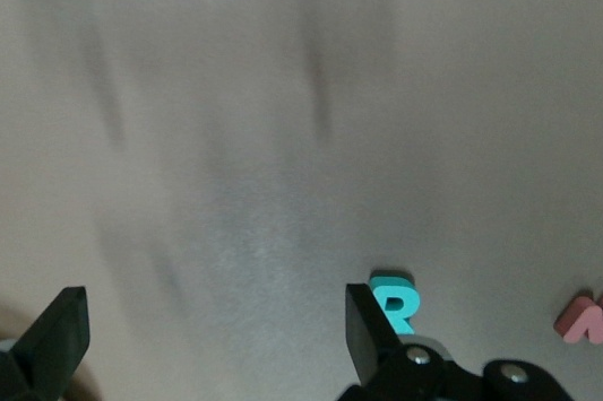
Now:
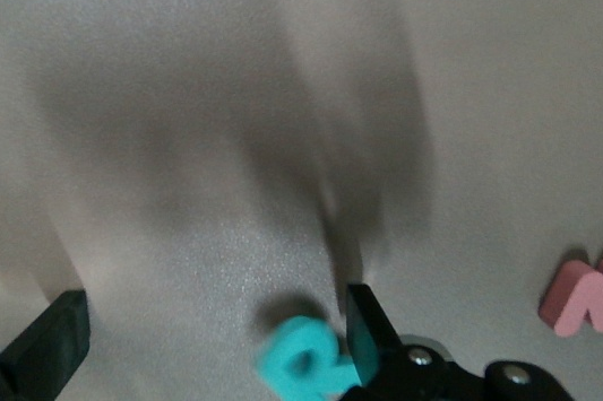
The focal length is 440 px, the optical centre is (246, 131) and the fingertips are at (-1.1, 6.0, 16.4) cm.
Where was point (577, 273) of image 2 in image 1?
[584, 305]
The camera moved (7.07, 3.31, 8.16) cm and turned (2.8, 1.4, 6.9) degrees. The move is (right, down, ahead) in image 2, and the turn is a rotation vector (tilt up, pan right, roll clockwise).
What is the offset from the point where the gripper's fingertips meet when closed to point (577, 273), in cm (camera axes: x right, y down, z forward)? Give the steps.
Match in image 1: (584, 305)
Lens distortion: small, but the shift is too small to rely on once the turn is undone
Estimated depth ≈ 14.8 cm
Right of the camera ≈ 11.3 cm
Down from the camera ≈ 4.9 cm
From the fingertips = (right, down, depth) - fingertips = (11.3, 4.9, 14.8) - (-1.1, 6.0, 16.4) = (12.4, -1.1, -1.6) cm
Between the fingers? no
